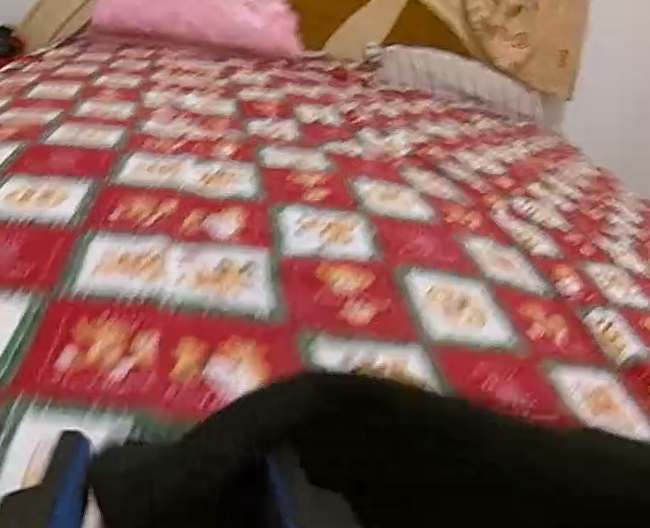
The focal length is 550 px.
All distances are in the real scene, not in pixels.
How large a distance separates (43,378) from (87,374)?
0.077 feet

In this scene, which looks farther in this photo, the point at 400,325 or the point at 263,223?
the point at 263,223

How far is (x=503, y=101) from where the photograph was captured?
63.98 inches

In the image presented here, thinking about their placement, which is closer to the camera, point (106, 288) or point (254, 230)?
point (106, 288)

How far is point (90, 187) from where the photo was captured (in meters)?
0.453

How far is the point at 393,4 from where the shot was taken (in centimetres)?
172.8

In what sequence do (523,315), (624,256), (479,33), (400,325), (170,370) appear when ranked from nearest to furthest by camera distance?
(170,370)
(400,325)
(523,315)
(624,256)
(479,33)

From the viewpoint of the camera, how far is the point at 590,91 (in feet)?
6.560

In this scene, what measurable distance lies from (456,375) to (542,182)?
672 mm

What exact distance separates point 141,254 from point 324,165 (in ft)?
1.000

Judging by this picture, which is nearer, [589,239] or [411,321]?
[411,321]

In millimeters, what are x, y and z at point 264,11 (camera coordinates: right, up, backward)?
(-128, 700, -1383)

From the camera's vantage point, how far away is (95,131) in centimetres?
59.5

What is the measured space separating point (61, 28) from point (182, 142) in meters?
1.317

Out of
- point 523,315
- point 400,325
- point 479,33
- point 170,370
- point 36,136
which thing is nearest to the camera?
point 170,370

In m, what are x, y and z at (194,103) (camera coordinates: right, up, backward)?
(-0.197, 0.258, -0.817)

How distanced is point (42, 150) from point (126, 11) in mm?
938

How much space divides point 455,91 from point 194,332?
4.843 ft

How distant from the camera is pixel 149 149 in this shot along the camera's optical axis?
1.865ft

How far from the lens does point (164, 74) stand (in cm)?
100.6

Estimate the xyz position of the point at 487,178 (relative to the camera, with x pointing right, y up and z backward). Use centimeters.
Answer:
(25.7, 13.1, -80.7)

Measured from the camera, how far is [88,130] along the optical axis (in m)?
0.590

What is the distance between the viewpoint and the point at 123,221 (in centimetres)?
41.1
